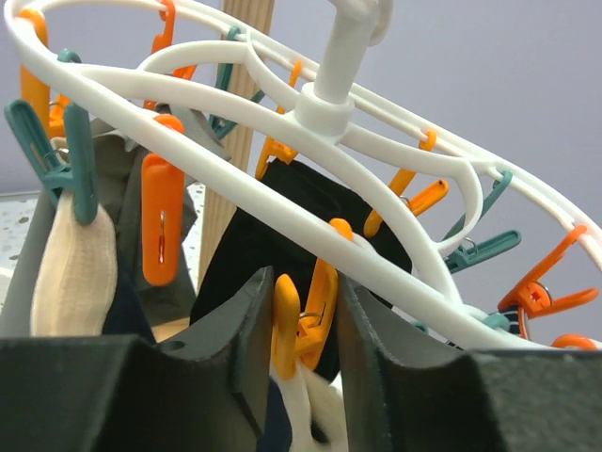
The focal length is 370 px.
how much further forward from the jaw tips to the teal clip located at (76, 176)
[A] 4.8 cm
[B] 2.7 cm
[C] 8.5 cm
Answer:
B
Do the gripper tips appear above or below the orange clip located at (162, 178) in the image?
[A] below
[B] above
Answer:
A
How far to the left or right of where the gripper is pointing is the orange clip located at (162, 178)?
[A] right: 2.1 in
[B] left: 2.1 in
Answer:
B
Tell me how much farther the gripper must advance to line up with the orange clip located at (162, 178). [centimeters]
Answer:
2.3 cm
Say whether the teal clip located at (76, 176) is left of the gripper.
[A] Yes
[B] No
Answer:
A
